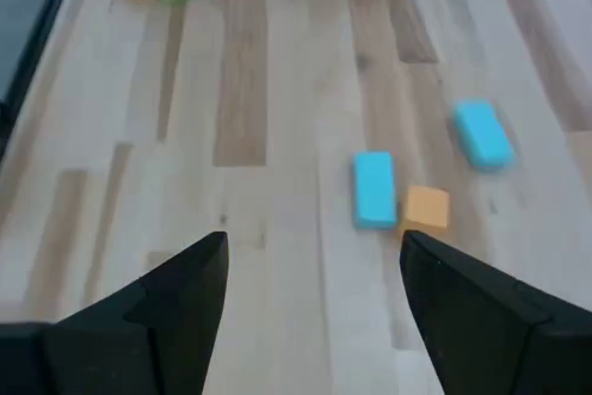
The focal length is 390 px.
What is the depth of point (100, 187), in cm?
31.9
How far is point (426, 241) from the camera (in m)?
0.097
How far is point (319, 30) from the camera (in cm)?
40.1
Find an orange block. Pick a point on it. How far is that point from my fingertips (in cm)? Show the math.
Where the fingertips would meet: at (317, 249), depth ≈ 10.9 cm
Orange block: at (426, 204), depth ≈ 27.5 cm
Forward = object depth - fingertip depth = 27.5 - 10.9 = 16.6 cm
Right of the fingertips ≈ 9.4 cm
Down from the fingertips ≈ -0.3 cm
Total distance = √(forward² + right² + down²) = √(16.6² + 9.4² + (-0.3)²) = 19.1 cm
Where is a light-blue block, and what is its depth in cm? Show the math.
Position in the image: (374, 186)
Opposite edges: (355, 190), (394, 190)
Span in pixels = 394 - 355 = 39 px
True span ≈ 3.0 cm
Depth = focal length × true span / span in pixels = 390 × 3.0 / 39 = 30.0 cm
